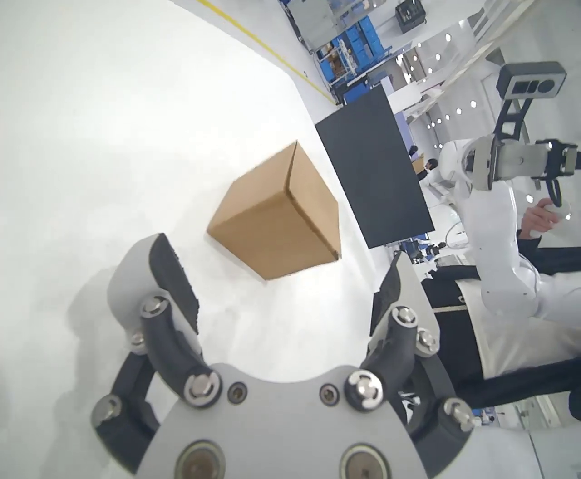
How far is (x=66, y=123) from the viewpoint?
0.399 ft

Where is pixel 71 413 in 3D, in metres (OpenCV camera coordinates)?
(-0.096, 0.077, 0.087)

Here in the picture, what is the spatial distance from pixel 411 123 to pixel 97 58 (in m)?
8.096

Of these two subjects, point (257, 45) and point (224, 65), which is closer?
point (224, 65)

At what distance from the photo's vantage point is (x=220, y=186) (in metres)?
0.217

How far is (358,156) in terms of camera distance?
1.065 metres

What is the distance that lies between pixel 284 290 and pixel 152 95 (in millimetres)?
229

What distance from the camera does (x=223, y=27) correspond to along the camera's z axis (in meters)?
1.820

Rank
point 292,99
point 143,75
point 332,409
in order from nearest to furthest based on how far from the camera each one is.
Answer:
1. point 332,409
2. point 143,75
3. point 292,99

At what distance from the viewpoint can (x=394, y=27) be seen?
16.787 feet

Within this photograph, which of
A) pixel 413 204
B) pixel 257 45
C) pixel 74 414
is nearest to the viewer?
pixel 74 414

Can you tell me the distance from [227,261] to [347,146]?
1.070 meters

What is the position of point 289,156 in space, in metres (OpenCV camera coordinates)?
(0.005, -0.067, 0.169)

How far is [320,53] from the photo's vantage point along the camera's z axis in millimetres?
5546

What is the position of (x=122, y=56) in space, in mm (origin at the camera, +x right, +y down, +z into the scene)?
(-135, -156, 167)

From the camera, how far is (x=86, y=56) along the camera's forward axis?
141mm

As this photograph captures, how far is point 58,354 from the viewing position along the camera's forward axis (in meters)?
0.091

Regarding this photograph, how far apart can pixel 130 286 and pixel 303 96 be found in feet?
13.196

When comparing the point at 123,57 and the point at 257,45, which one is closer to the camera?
the point at 123,57

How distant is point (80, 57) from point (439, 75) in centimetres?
825.2

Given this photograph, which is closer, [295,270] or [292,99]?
[295,270]

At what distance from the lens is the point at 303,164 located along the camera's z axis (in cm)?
17.8

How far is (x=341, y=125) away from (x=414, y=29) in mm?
6952
